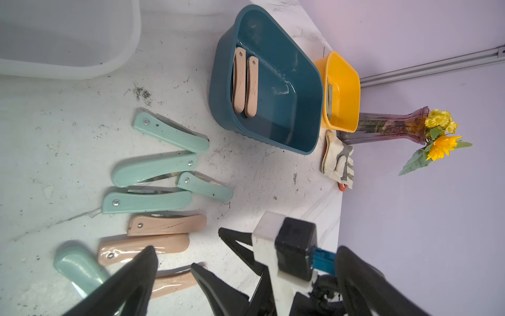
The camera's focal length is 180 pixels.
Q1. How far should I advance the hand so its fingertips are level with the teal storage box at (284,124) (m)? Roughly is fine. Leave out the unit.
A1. 0.32

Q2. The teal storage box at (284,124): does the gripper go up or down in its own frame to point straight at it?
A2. down

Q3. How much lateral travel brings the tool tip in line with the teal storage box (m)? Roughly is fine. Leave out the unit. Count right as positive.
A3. 0.08

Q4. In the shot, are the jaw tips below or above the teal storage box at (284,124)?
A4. below

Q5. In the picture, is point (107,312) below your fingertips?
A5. yes

